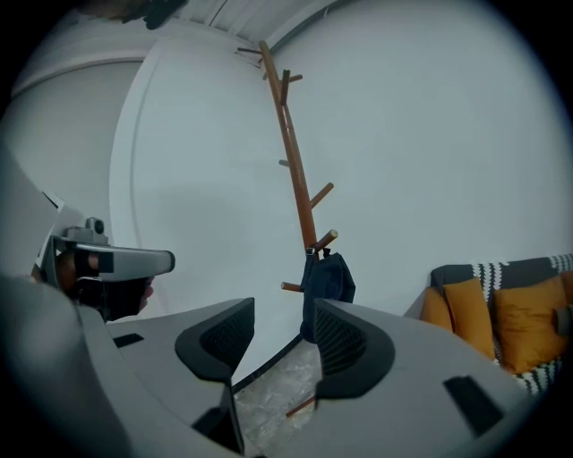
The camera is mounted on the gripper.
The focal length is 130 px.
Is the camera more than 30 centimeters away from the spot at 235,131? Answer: Yes
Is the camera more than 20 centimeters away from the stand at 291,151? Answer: Yes
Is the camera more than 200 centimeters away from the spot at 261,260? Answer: No
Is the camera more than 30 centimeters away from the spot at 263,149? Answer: Yes
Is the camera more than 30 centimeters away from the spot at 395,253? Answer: Yes
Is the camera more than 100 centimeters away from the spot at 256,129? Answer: No
